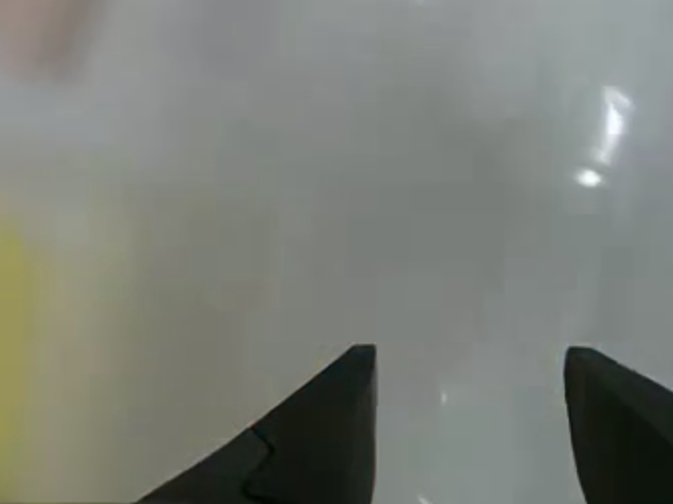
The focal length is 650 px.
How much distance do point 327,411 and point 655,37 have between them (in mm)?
213

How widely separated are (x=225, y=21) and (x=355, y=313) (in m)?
0.126

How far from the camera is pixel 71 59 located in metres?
0.274

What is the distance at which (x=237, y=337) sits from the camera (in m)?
0.280

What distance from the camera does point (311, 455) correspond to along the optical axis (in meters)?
0.068

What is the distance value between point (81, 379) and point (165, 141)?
11.3cm

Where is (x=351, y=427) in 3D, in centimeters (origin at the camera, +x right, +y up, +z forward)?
(0.2, -2.1, 7.9)

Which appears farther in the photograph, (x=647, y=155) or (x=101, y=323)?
(x=101, y=323)

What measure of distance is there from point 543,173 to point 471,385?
91mm

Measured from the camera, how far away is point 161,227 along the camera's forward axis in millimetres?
279

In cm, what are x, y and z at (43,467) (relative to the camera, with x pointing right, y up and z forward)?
(-13.1, -9.8, 30.9)

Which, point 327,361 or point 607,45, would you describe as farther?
point 327,361

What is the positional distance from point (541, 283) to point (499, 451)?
0.074 meters

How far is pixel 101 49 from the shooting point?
0.271m

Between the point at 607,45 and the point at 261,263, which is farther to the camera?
the point at 261,263

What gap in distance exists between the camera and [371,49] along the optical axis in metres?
0.249

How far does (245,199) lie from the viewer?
0.884 feet

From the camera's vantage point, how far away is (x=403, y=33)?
24.6cm

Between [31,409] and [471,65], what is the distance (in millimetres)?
240

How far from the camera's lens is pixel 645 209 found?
23.6 centimetres

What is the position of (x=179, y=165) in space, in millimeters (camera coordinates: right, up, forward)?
(-63, 35, 273)
